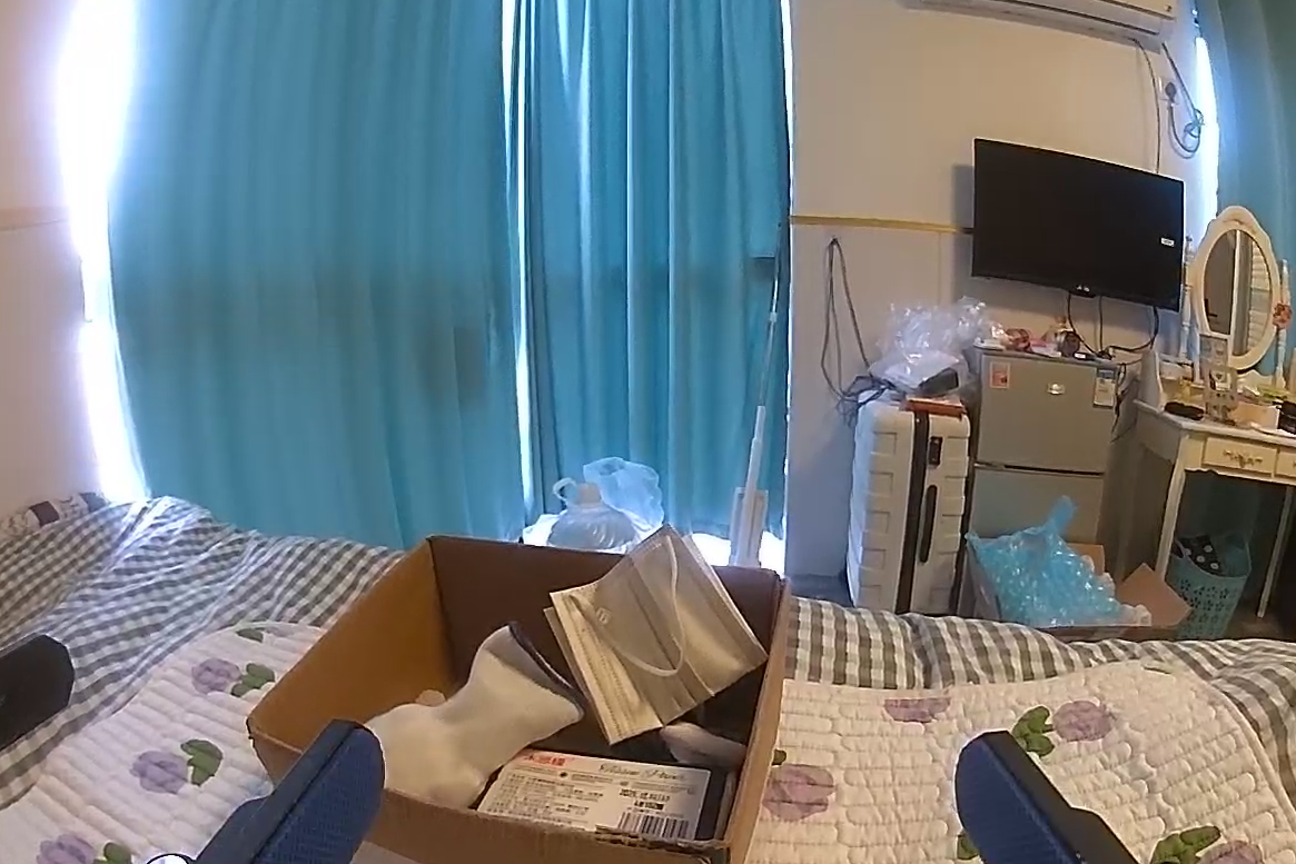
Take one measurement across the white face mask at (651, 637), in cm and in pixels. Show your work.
Real span ≈ 8.3 cm
Edges: (611, 570), (693, 707)
Apparent span = √((693 − 611)² + (707 − 570)²) = 160 px
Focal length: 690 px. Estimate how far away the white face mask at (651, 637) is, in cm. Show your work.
Distance from the camera = focal length × real span ÷ apparent span = 690 × 8.3 ÷ 160 = 35.8 cm
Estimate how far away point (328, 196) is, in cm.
127.1
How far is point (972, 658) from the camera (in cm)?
47.5
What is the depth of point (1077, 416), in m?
1.572
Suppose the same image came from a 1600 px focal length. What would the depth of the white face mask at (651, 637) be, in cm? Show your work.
Distance from the camera = focal length × real span ÷ apparent span = 1600 × 8.3 ÷ 160 = 83.0 cm
